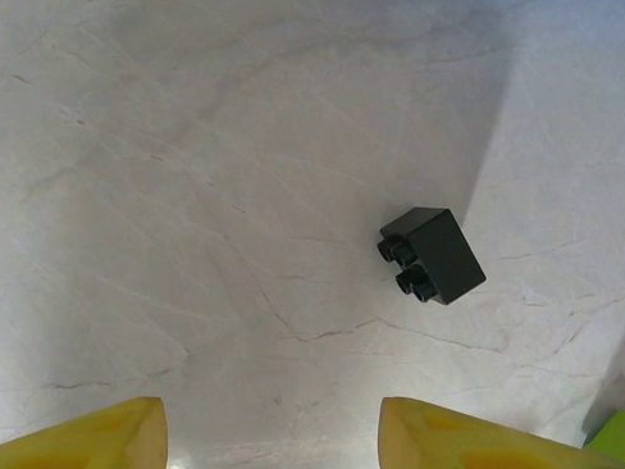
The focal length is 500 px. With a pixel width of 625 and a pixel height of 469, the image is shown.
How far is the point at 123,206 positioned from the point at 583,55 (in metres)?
0.209

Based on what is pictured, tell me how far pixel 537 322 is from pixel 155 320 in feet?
0.556

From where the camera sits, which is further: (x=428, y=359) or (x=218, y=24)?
(x=428, y=359)

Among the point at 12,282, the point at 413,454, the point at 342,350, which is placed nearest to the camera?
the point at 413,454

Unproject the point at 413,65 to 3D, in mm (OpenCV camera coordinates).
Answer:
(42, -71, 216)

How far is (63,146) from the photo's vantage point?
7.46 inches

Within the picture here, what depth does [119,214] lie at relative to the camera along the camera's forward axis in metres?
0.196

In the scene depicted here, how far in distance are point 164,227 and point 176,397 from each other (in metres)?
0.071

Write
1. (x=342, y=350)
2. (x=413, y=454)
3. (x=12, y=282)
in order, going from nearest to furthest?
1. (x=413, y=454)
2. (x=12, y=282)
3. (x=342, y=350)

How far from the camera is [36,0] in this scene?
184 mm

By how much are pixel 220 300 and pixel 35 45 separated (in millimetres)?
124

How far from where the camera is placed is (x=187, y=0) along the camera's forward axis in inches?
7.69

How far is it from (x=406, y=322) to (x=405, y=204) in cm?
5.1

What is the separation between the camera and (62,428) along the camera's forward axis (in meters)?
0.074

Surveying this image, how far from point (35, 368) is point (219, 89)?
13.5 centimetres

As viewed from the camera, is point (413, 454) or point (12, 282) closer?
point (413, 454)

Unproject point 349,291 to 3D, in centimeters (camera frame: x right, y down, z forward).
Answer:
(1.5, 2.4, 21.7)

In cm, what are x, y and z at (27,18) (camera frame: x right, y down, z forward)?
(-11.0, -8.3, 18.3)

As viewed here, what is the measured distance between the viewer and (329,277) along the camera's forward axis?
0.706 feet

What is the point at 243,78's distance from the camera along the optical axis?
0.202 meters

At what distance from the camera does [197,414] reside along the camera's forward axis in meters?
0.208

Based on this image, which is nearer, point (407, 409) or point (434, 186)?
point (407, 409)

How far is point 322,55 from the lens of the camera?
20.8 centimetres
